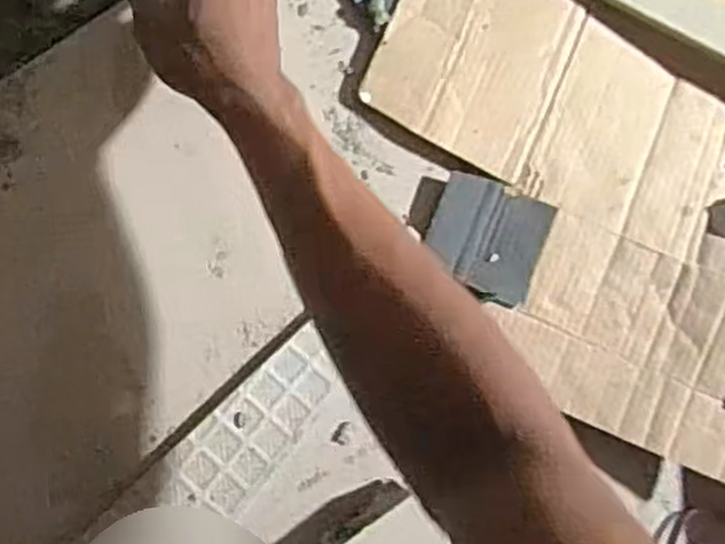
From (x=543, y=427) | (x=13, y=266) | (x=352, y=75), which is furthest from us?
(x=352, y=75)

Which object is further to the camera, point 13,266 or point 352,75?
point 352,75

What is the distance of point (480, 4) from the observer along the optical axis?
626 mm

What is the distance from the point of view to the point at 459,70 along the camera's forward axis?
615 millimetres

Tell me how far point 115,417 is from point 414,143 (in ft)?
0.99

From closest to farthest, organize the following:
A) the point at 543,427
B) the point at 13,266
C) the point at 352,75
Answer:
the point at 543,427, the point at 13,266, the point at 352,75

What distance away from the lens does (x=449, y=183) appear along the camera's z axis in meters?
0.61

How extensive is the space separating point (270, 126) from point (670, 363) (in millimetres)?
373

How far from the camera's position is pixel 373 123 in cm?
60.2

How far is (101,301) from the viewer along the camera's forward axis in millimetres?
524

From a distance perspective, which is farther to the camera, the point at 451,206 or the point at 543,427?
the point at 451,206

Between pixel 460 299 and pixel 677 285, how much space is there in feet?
0.97

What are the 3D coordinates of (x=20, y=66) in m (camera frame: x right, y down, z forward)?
(-0.245, -0.149, 0.512)

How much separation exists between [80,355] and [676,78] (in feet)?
1.67

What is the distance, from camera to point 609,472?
670 millimetres

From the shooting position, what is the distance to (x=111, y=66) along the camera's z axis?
1.741 ft

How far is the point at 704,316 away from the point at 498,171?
18.1cm

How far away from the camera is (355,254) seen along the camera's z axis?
1.392 ft

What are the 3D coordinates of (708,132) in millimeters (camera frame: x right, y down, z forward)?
(253, -109, 678)

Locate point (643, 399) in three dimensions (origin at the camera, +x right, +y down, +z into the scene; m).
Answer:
(0.194, 0.092, 0.640)

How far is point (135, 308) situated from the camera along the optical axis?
1.746ft
